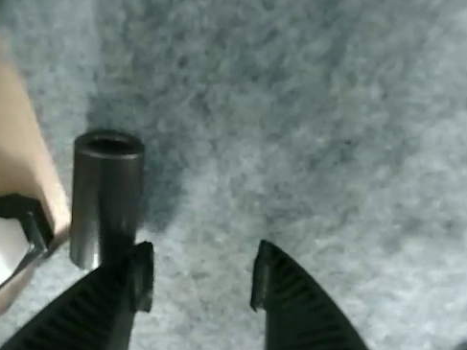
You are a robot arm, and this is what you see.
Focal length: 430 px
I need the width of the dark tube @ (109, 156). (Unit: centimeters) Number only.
1.7

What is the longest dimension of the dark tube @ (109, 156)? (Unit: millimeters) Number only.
35

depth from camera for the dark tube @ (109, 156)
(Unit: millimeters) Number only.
104

